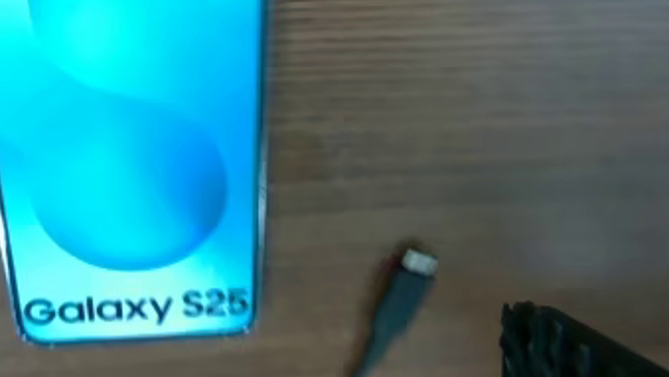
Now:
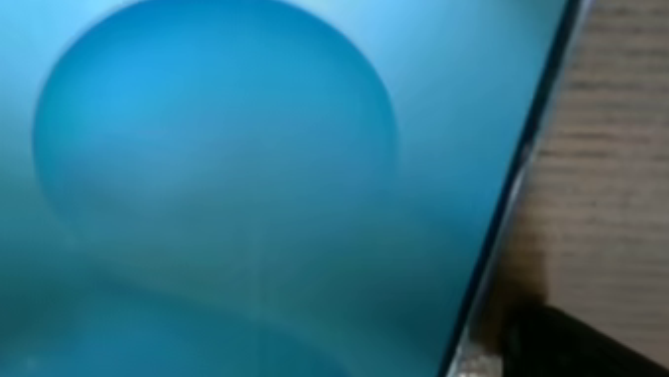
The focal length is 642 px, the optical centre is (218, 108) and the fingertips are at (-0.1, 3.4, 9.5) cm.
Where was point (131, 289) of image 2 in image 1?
[89, 97]
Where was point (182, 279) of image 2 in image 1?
[116, 88]
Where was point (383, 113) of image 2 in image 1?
out of view
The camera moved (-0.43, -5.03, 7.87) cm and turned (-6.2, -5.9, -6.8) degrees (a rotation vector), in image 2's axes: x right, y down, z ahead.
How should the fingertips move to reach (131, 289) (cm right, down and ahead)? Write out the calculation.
Same point in image 1: (89, 97)
Lens distortion: small
Without the rotation = (89, 97) rotated by (6.2, 5.9, 6.8) degrees = (162, 17)
Disparity in y = 17 - 289 = -272 px
Pixels from centre = 17 - 108 = -91 px
Depth = (focal length × move down - pixels from centre × move ahead) / disparity = (642 × (-5.03) - (-91) × 7.87) / (-272) = (-3229.26 - (-716.17)) / (-272) = -2513.09 / (-272) = 9.2 cm
Right of the camera = (x - centre x) × depth / focal length = (131 - 218) × 9.2 / 642 = -1.2 cm
Down from the camera = (y - centre y) × depth / focal length = (289 - 108) × 9.2 / 642 = 2.6 cm
From the fingertips = (right, down, depth) - fingertips = (-1.2, 2.6, 9.2) - (-0.1, 3.4, 9.5) = (-1.1, -0.8, -0.3) cm
Between the fingers? yes
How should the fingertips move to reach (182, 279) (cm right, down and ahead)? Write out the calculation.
Same point in image 1: (116, 88)
Lens distortion: small
Without the rotation = (116, 88) rotated by (6.2, 5.9, 6.8) degrees = (189, 11)
Disparity in y = 11 - 279 = -268 px
Pixels from centre = 11 - 108 = -97 px
Depth = (focal length × move down - pixels from centre × move ahead) / disparity = (642 × (-5.03) - (-97) × 7.87) / (-268) = (-3229.26 - (-763.39)) / (-268) = -2465.87 / (-268) = 9.2 cm
Right of the camera = (x - centre x) × depth / focal length = (182 - 218) × 9.2 / 642 = -0.5 cm
Down from the camera = (y - centre y) × depth / focal length = (279 - 108) × 9.2 / 642 = 2.5 cm
From the fingertips = (right, down, depth) - fingertips = (-0.5, 2.5, 9.2) - (-0.1, 3.4, 9.5) = (-0.4, -0.9, -0.3) cm
Between the fingers? yes
